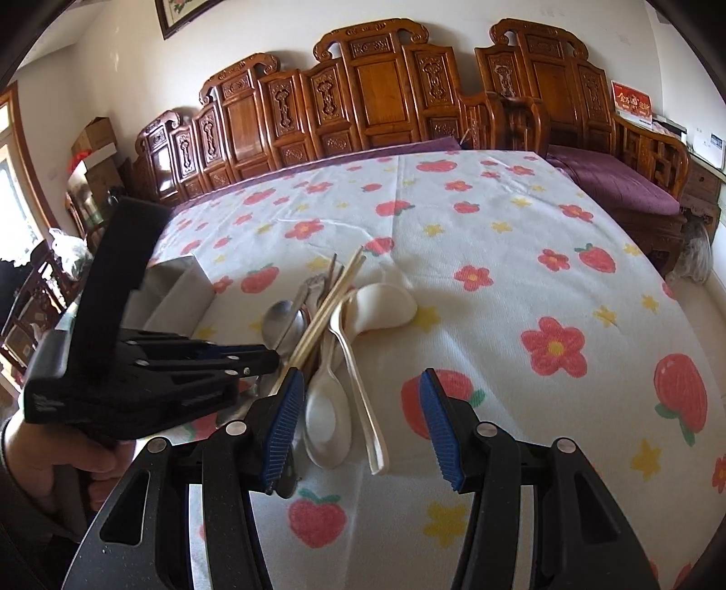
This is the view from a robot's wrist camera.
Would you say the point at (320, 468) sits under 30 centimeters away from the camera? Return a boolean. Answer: True
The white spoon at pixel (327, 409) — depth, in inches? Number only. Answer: 6.2
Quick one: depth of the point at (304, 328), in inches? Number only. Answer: 8.9
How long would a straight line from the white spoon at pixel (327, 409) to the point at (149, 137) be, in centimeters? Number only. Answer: 208.3
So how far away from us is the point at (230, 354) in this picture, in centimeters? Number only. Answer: 17.4
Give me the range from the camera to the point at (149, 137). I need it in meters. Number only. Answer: 1.185
